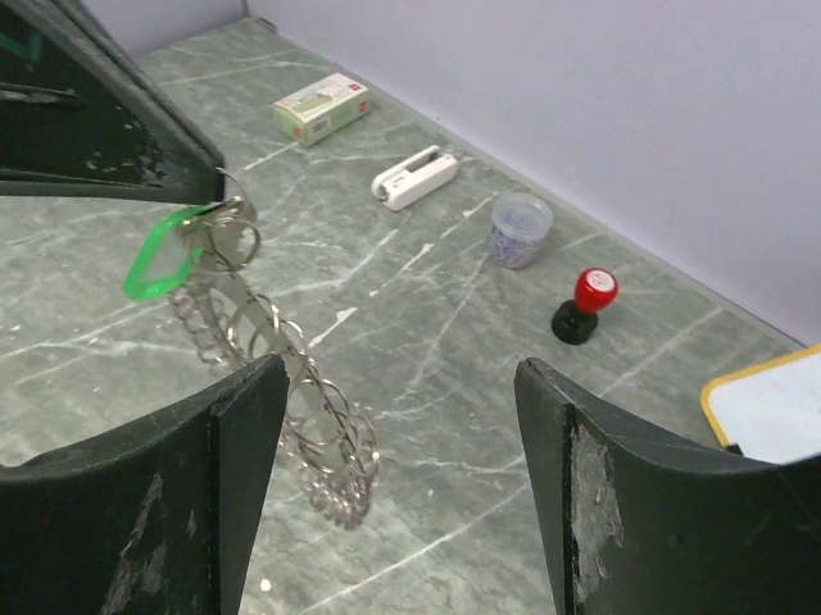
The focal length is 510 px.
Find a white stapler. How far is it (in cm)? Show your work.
Pixel: (429, 169)
Endpoints: (405, 160), (425, 195)
Apparent size = sqrt((425 - 405)**2 + (195 - 160)**2) = 40 px
True size ~ 4.4 cm
Distance = focal length * true size / apparent size = 510 * 4.4 / 40 = 56.1 cm
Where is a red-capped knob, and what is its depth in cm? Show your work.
Pixel: (597, 287)
Endpoints: (596, 268), (596, 311)
Apparent size = 311 - 268 = 43 px
True size ~ 3.8 cm
Distance = focal length * true size / apparent size = 510 * 3.8 / 43 = 45.1 cm
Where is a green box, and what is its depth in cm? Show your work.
Pixel: (314, 112)
Endpoints: (281, 130), (366, 87)
Apparent size = sqrt((366 - 281)**2 + (130 - 87)**2) = 95 px
True size ~ 12.0 cm
Distance = focal length * true size / apparent size = 510 * 12.0 / 95 = 64.4 cm
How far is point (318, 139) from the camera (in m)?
0.613
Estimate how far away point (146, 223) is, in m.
0.511
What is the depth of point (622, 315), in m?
0.511
